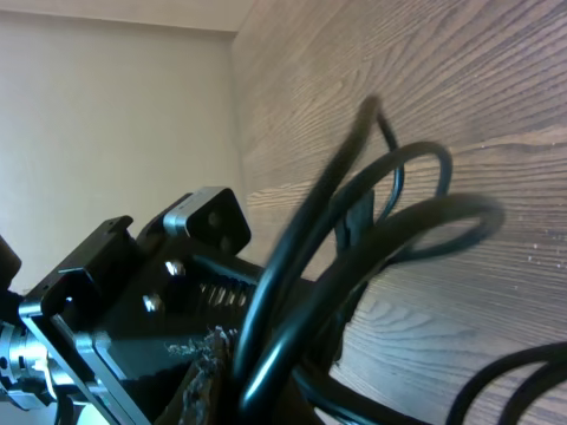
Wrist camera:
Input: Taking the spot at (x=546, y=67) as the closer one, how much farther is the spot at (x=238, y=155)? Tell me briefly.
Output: The spot at (x=238, y=155) is 26.8 inches farther back.
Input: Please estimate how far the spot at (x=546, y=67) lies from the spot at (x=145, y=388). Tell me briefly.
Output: About 12.6 inches apart.
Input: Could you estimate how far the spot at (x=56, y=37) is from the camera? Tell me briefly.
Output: I'd estimate 32.6 inches.
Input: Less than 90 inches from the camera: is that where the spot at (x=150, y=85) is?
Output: yes
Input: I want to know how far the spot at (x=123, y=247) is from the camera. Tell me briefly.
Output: 6.4 inches.
